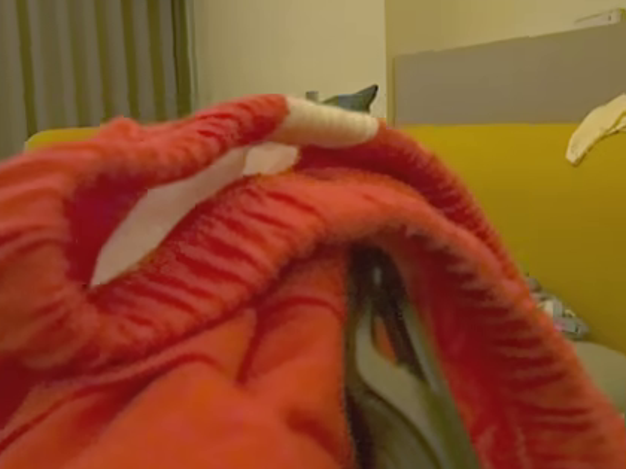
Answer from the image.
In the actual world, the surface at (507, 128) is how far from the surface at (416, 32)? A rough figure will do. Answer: Close to 0.9 meters.
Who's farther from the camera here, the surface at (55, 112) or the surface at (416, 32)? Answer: The surface at (55, 112) is deeper.
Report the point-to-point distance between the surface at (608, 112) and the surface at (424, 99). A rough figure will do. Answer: It comes to 0.7 meters.
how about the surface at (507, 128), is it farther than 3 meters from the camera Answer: No.
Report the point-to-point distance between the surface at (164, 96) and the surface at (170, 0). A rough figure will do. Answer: I get 0.5 meters.
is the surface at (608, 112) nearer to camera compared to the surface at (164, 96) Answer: Yes.
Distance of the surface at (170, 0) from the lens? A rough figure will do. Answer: Approximately 3.6 meters.
